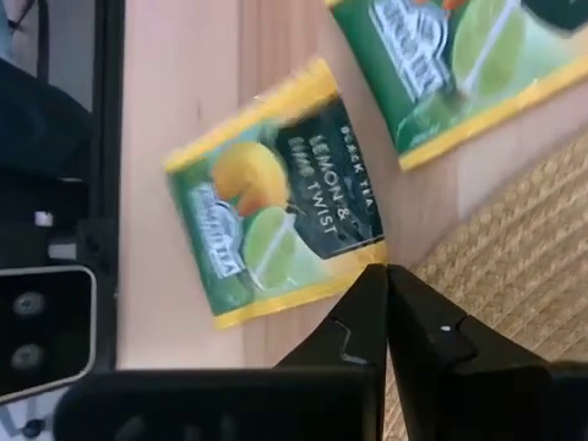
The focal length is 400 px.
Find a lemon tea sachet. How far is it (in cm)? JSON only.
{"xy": [271, 181], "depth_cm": 13.4}
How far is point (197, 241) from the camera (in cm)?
14.6
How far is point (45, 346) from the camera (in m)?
0.14
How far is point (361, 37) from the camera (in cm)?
12.1
